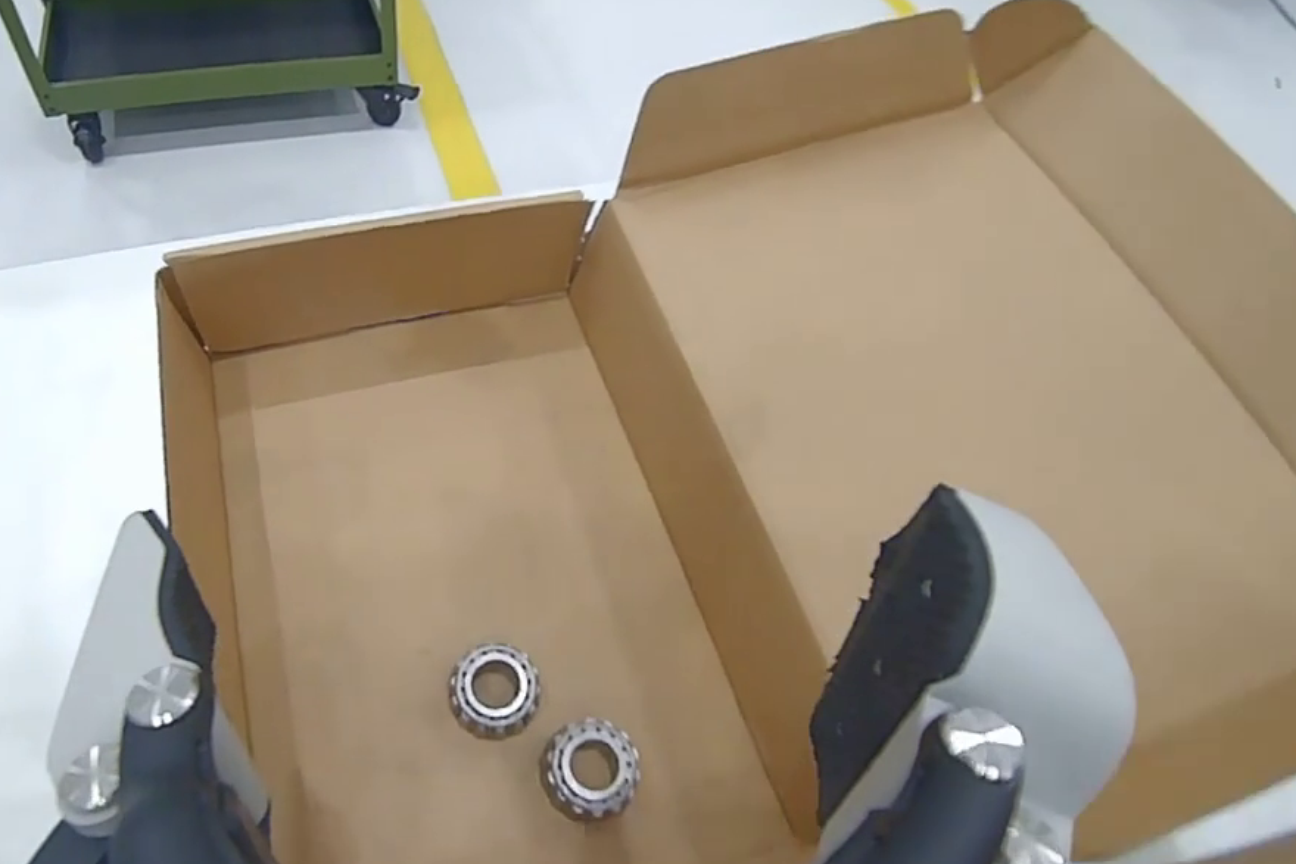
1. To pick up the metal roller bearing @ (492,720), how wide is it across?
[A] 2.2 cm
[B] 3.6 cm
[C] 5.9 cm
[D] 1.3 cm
B
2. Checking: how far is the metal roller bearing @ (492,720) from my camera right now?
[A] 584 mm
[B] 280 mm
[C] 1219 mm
B
